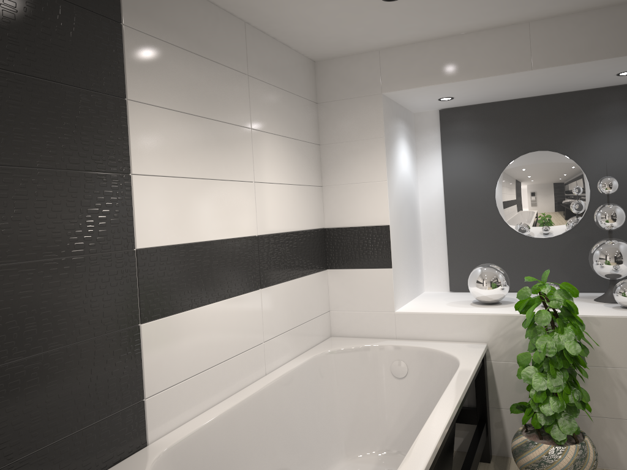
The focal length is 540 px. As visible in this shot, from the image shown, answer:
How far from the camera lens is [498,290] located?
11.2 feet

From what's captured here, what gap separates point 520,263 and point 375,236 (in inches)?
46.8

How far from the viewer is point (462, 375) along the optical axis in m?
2.63

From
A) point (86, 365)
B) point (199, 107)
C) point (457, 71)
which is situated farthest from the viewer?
point (457, 71)

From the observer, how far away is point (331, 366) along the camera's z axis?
3.26m

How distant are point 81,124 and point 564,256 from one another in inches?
129

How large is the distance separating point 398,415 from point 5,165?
2.58 metres

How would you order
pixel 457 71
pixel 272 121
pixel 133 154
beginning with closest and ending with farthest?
pixel 133 154, pixel 272 121, pixel 457 71

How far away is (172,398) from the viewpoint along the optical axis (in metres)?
2.16

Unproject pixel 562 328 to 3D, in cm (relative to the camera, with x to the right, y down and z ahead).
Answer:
(128, 57, 279)

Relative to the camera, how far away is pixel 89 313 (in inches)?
71.0

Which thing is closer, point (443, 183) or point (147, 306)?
point (147, 306)

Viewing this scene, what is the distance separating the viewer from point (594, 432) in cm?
301

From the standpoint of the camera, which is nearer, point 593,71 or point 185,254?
point 185,254

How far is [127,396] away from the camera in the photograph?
1941 millimetres

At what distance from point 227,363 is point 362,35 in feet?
6.51

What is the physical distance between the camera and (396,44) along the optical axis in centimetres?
338

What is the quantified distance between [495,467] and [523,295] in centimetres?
102

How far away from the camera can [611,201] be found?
3.67 m

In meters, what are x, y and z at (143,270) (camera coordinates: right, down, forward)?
(-0.64, 0.20, 2.05)

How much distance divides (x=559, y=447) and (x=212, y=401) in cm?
173

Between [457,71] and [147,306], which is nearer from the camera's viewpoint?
[147,306]

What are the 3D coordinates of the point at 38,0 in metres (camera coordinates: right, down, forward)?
(-0.86, -0.68, 1.69)
